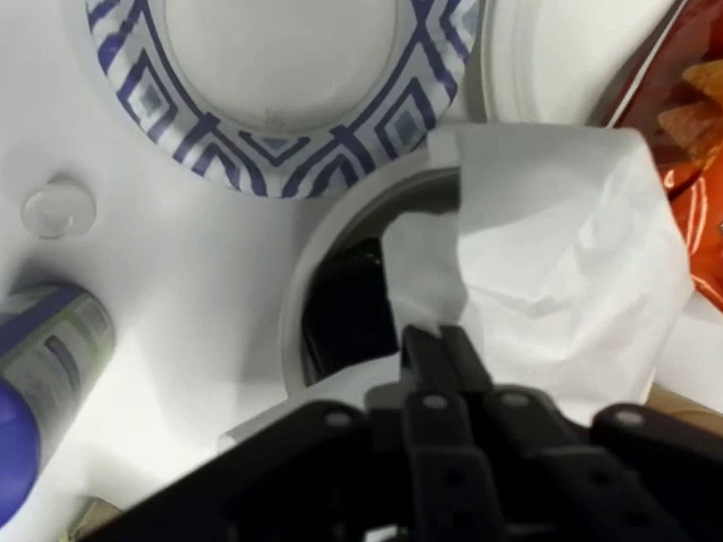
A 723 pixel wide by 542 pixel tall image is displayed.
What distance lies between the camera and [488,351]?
0.583ft

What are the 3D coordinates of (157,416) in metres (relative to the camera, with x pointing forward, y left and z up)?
(0.310, 0.094, -0.067)

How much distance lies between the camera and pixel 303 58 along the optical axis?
299 mm

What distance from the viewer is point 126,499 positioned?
12.32 inches

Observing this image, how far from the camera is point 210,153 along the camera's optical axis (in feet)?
0.87

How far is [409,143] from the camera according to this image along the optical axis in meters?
0.28

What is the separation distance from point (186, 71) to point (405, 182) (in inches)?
4.20

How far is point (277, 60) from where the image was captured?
0.30m

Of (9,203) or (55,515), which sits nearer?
(9,203)

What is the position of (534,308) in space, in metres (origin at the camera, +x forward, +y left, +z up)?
(0.180, -0.044, -0.010)

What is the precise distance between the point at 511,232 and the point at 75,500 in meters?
0.24

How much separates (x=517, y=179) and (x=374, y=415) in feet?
0.28

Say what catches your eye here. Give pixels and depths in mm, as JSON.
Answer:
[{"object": "tissue", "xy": [566, 256], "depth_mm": 181}]

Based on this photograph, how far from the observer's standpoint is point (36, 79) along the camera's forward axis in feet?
0.92

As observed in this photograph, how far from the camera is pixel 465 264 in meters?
0.18

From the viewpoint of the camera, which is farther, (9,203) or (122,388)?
(122,388)

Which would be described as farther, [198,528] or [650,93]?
[650,93]

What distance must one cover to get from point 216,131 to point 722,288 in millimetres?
217
